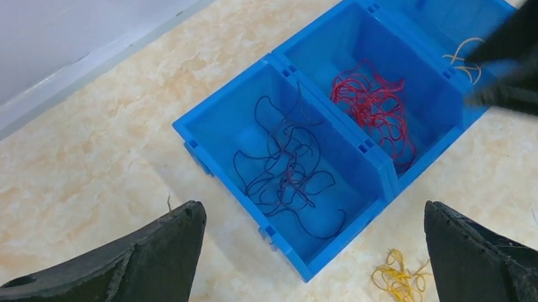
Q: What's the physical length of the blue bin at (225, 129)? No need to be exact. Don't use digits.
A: ten inches
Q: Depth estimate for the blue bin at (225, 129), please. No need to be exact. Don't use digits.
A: twenty inches
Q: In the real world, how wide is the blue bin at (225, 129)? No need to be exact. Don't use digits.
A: six inches
